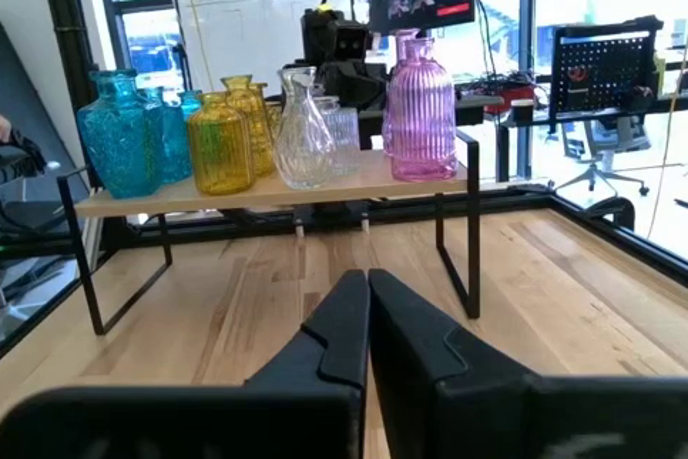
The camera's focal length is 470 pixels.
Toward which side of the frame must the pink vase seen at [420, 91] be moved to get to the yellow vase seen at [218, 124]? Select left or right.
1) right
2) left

2

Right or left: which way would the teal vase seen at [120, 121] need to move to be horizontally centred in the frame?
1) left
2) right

2

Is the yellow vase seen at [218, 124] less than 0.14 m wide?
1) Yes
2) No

1

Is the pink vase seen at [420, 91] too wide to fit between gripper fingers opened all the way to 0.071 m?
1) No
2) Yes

1

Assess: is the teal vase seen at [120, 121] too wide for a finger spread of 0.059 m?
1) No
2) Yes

2

